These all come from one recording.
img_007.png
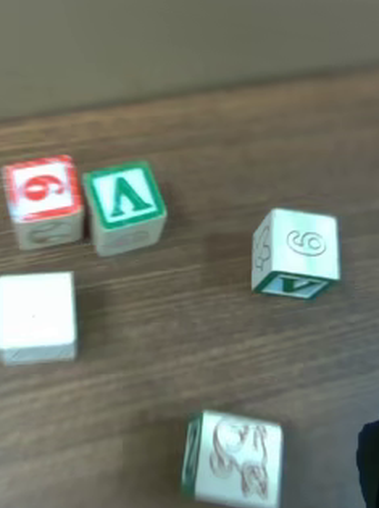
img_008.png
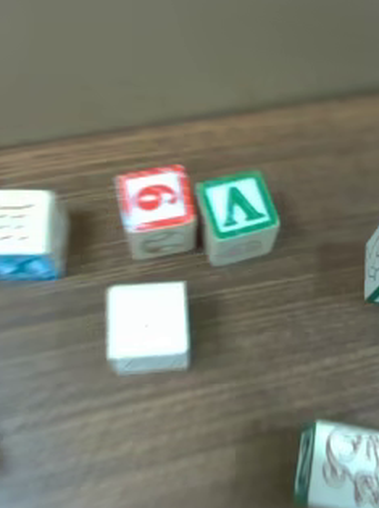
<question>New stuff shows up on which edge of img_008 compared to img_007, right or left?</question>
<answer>left</answer>
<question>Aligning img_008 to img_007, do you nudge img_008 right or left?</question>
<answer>left</answer>
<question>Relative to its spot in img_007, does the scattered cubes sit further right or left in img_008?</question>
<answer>right</answer>
